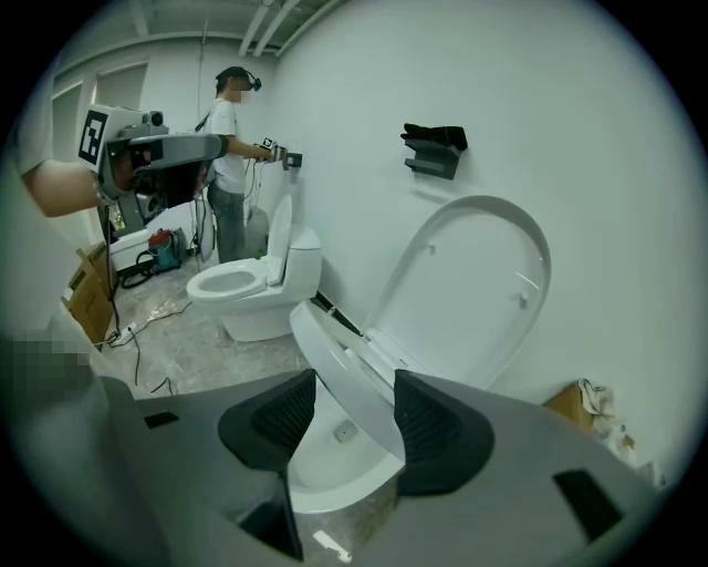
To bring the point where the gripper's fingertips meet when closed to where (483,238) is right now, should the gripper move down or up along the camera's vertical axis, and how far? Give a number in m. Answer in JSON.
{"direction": "up", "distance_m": 0.163}

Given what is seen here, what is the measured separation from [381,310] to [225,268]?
2.998 feet

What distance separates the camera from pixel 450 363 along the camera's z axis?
0.41 meters

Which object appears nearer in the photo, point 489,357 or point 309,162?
point 489,357

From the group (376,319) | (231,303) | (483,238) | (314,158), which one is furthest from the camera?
(314,158)

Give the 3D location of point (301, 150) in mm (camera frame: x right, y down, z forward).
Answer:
(-401, -1049, 1052)

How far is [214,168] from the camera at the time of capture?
0.73 metres

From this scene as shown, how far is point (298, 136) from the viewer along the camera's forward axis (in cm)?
104.0

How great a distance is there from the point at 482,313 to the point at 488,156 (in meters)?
0.47

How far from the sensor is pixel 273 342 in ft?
3.14

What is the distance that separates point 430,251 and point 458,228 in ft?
0.31

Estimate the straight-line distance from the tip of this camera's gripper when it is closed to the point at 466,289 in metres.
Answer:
0.40

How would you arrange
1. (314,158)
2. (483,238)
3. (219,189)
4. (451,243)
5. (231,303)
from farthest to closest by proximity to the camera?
(314,158) > (219,189) > (231,303) > (451,243) > (483,238)

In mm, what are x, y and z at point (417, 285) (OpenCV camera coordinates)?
(185, -1, 462)

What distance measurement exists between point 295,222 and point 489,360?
1515 mm

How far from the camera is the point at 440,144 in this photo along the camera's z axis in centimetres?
37.1

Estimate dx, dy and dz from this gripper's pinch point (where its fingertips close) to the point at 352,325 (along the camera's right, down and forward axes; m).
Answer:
(0.000, 0.210, 0.985)

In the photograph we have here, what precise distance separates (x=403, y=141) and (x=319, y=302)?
3.900 ft

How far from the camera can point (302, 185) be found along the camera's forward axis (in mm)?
1149

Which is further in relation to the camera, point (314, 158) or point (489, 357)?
point (314, 158)

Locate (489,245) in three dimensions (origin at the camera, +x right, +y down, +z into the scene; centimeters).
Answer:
(31.7, -9.4, 32.0)

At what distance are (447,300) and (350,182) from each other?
0.76m

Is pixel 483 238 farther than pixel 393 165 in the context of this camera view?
No

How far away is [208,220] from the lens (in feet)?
2.72

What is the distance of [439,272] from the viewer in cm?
41.4

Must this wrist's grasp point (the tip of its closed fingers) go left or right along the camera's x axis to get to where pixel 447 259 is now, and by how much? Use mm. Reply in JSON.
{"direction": "right", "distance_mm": 250}

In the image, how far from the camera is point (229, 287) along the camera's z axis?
2.733ft
